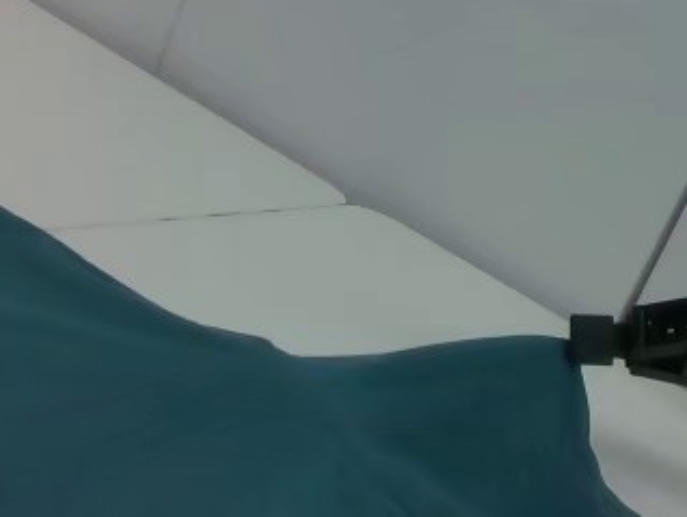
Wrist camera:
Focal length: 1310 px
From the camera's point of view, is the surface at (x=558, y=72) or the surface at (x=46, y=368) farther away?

The surface at (x=558, y=72), I'd say.

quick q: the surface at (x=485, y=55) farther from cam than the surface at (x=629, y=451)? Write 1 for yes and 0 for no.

1

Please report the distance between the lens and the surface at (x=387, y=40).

That's 0.872 m.

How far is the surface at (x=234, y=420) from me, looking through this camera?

The surface at (x=234, y=420) sits about 0.480 m away.

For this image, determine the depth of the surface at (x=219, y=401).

0.489 m or so.

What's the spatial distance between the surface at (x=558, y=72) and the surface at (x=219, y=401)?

Roughly 0.412 m.

